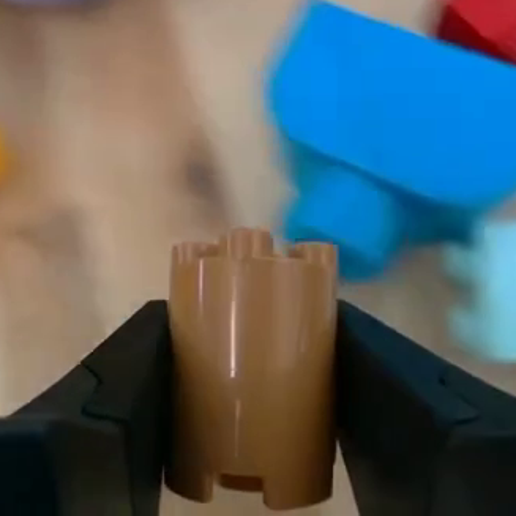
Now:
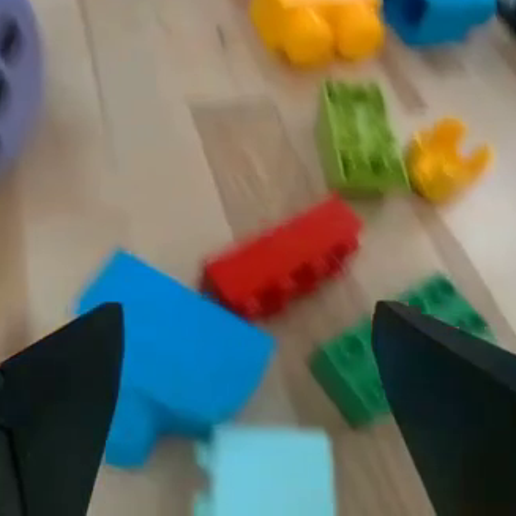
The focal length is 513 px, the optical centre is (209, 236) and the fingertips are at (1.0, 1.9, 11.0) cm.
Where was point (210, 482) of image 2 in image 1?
[475, 292]
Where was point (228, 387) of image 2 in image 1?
[505, 159]
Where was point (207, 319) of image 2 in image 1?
[462, 68]
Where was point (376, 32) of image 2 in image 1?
out of view
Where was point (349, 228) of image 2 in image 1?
out of view
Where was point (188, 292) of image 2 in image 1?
[422, 39]
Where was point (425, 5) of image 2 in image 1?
out of view
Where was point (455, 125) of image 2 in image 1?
out of view
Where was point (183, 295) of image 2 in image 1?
[418, 42]
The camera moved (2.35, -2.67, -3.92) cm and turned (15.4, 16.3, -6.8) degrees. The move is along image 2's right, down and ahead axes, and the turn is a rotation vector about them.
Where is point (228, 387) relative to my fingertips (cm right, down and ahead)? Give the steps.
Match in image 1: (505, 159)
Lens distortion: small
Without the rotation = (505, 159) rotated by (-15.4, -16.3, 6.8) degrees = (333, 323)
Disparity in x = 333 − 228 = 105 px
Pixels from centre = 333 − 209 = 124 px
Depth = (focal length × move right − pixels from centre × move ahead) ÷ disparity = (513 × 2.35 − 124 × (-3.92)) ÷ 105 = (1205.55 − (-486.08)) ÷ 105 = 1691.63 ÷ 105 = 16.1 cm
Right of the camera = (x − centre x) × depth ÷ focal length = (228 − 209) × 16.1 ÷ 513 = 0.6 cm
Down from the camera = (y − centre y) × depth ÷ focal length = (387 − 236) × 16.1 ÷ 513 = 4.7 cm
Offset = (right, down, depth) − fingertips = (0.6, 4.7, 16.1) − (1.0, 1.9, 11.0) = (-0.4, 2.8, 5.1) cm
Between the fingers? no
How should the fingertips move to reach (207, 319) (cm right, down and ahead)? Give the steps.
Match in image 1: (462, 68)
Lens distortion: small
Without the rotation = (462, 68) rotated by (-15.4, -16.3, 6.8) degrees = (300, 239)
Disparity in x = 300 − 207 = 93 px
Pixels from centre = 300 − 209 = 91 px
Depth = (focal length × move right − pixels from centre × move ahead) ÷ disparity = (513 × 2.35 − 91 × (-3.92)) ÷ 93 = (1205.55 − (-356.72)) ÷ 93 = 1562.27 ÷ 93 = 16.8 cm
Right of the camera = (x − centre x) × depth ÷ focal length = (207 − 209) × 16.8 ÷ 513 = -0.1 cm
Down from the camera = (y − centre y) × depth ÷ focal length = (319 − 236) × 16.8 ÷ 513 = 2.7 cm
Offset = (right, down, depth) − fingertips = (-0.1, 2.7, 16.8) − (1.0, 1.9, 11.0) = (-1.1, 0.8, 5.8) cm
Between the fingers? no
